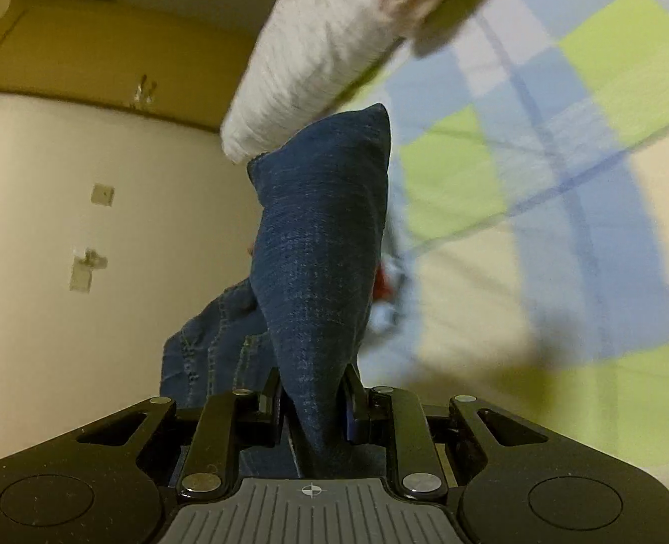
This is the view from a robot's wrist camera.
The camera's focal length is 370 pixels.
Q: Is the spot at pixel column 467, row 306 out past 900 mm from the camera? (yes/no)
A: No.
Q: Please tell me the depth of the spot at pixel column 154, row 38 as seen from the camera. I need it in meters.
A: 1.549 m.
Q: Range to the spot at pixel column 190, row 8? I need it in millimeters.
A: 2261 mm.
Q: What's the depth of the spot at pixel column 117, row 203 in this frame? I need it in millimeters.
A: 1371 mm.
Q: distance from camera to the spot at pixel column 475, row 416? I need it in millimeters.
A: 78 mm.
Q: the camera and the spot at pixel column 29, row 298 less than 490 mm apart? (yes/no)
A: No.
